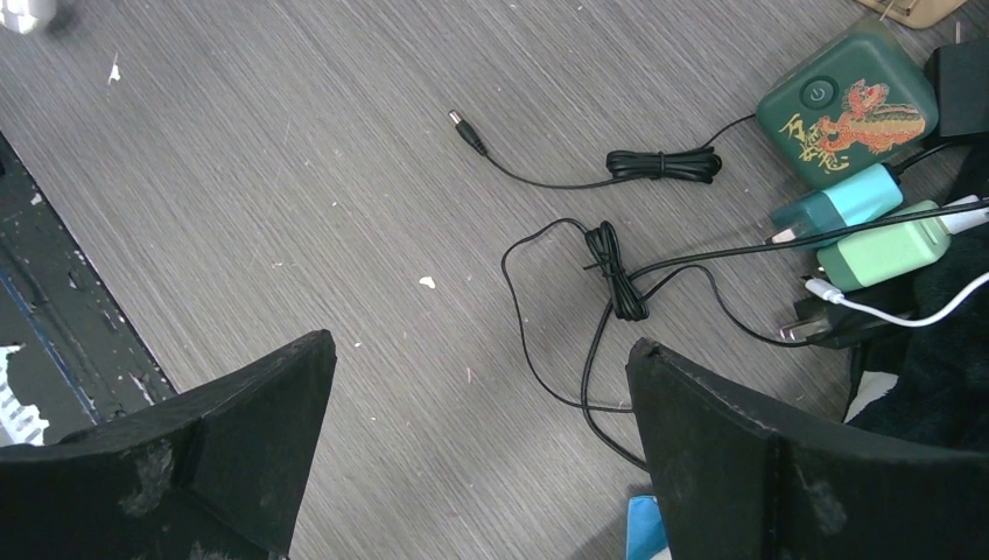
After a pan to centre the charger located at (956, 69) that goes twice as far as needed, on which side of centre does the charger end up, right or left?
Left.
Would rotating the camera to the left push the charger further from the centre of view?
Yes.
